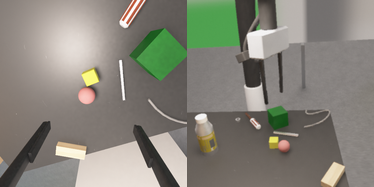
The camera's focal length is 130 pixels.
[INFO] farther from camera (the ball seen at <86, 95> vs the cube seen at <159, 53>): The ball.
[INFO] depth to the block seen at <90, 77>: 23.9 cm.
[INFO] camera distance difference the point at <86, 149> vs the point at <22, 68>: 6.8 cm.
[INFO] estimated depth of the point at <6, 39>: 24.6 cm.
